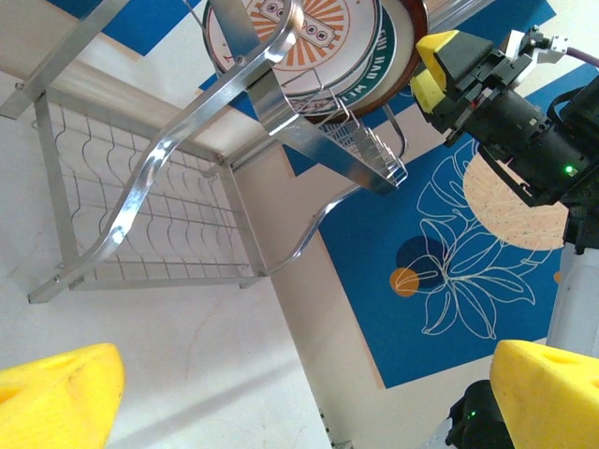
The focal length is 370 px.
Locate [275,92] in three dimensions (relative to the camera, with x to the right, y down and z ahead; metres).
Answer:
(-0.020, -0.108, 0.300)

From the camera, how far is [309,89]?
350mm

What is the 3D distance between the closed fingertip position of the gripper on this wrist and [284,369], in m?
0.685

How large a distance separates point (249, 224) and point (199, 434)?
1.263 ft

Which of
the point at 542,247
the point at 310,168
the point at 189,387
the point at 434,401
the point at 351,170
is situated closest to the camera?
the point at 351,170

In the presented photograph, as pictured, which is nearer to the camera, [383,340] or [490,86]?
[490,86]

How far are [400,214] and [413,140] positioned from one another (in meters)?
0.163

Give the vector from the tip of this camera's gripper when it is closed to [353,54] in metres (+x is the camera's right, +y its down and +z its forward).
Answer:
(0.051, -0.201, 0.267)

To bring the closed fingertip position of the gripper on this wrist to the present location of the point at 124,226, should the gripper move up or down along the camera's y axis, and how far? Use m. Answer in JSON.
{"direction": "up", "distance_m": 0.032}

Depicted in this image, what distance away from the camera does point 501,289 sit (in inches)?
27.42

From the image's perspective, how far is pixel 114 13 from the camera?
414mm

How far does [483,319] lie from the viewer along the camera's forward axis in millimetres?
706

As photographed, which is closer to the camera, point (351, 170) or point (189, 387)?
point (351, 170)

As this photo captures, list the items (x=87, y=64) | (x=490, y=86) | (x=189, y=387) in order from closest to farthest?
(x=490, y=86) < (x=189, y=387) < (x=87, y=64)

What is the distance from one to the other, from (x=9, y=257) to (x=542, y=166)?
56.9 cm

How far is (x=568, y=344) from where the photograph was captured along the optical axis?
0.351 metres

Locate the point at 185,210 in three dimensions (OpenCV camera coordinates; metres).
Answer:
(-0.201, -0.023, 0.647)

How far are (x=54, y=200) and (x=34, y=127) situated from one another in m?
0.141

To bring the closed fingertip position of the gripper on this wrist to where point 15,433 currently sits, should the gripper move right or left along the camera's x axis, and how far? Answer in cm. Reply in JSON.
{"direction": "left", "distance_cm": 5.0}

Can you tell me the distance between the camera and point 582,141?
342 millimetres

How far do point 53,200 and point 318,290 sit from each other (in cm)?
57.9

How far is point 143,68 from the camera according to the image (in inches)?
24.46

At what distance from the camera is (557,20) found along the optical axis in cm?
68.6

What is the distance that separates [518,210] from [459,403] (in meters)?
0.430

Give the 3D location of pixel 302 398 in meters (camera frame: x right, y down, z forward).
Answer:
(0.005, 0.350, 0.732)

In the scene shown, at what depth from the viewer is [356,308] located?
824 millimetres

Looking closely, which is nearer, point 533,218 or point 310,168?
point 533,218
